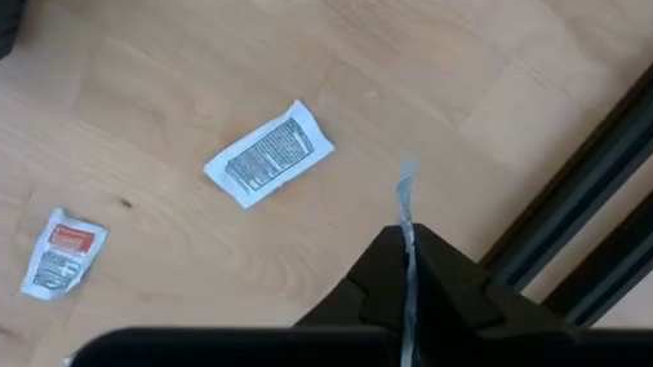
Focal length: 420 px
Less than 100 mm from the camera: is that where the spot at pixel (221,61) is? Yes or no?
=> no
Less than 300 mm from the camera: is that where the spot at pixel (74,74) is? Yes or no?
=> yes
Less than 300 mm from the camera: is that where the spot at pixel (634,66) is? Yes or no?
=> yes
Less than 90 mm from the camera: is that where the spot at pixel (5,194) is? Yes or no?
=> no
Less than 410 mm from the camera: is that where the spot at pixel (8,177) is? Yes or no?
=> yes
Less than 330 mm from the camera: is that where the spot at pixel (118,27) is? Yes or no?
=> yes
